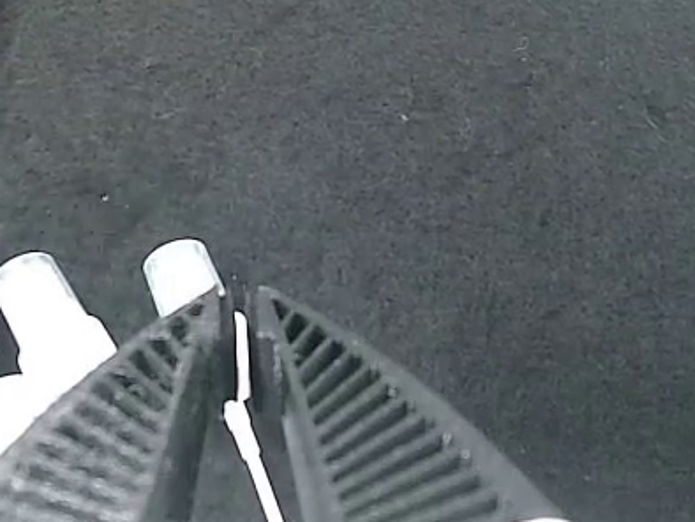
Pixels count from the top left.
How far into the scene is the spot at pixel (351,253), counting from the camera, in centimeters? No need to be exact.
22 centimeters

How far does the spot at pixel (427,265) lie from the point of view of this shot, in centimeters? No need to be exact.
22 centimeters

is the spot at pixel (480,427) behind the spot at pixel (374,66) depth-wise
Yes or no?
No

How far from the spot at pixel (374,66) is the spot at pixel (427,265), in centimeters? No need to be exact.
7 centimeters

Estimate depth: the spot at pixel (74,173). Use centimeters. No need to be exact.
24 centimeters

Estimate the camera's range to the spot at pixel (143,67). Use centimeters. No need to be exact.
25 centimeters

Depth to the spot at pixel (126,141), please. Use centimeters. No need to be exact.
24 centimeters

